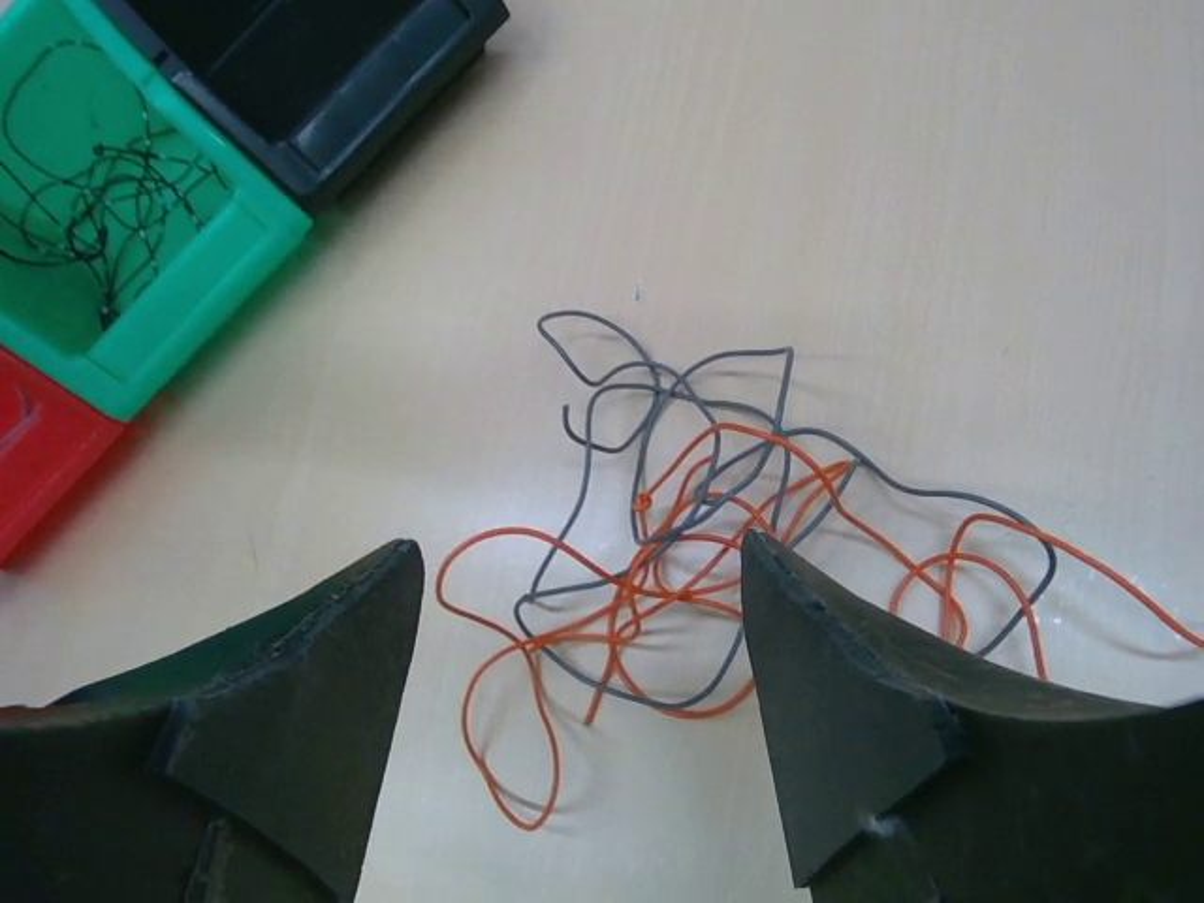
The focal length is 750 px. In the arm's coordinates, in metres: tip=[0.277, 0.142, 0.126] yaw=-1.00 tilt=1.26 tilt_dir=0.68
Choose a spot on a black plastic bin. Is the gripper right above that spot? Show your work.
Black plastic bin: at (311, 83)
Spot straight below the gripper: (696, 621)
Gap right in the picture ≈ -0.178 m
Gap up in the picture ≈ 0.276 m
Picture right, in the arm's axes = (cos(yaw), sin(yaw)) = (cos(-1.00), sin(-1.00)) = (0.540, -0.841)
Picture up, in the arm's axes = (-sin(yaw), cos(yaw)) = (0.841, 0.540)
Move = gap right × picture right + gap up × picture up = -0.178 × (0.540, -0.841) + 0.276 × (0.841, 0.540) = (0.136, 0.299) m
Target = tip + move = (0.277, 0.142) + (0.136, 0.299) = (0.413, 0.441) m
Length of the move = √(0.136² + 0.299²) = 0.328 m
Lined up (within 0.02 m)? 0.328 ≥ 0.02, so no
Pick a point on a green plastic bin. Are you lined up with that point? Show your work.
Green plastic bin: at (140, 226)
Spot straight below the gripper: (696, 621)
Gap right in the picture ≈ -0.275 m
Gap up in the picture ≈ 0.214 m
Picture right, in the arm's axes = (cos(yaw), sin(yaw)) = (cos(-1.00), sin(-1.00)) = (0.540, -0.841)
Picture up, in the arm's axes = (-sin(yaw), cos(yaw)) = (0.841, 0.540)
Move = gap right × picture right + gap up × picture up = -0.275 × (0.540, -0.841) + 0.214 × (0.841, 0.540) = (0.031, 0.347) m
Target = tip + move = (0.277, 0.142) + (0.031, 0.347) = (0.308, 0.489) m
Length of the move = √(0.031² + 0.347²) = 0.348 m
Lined up (within 0.02 m)? 0.348 ≥ 0.02, so no
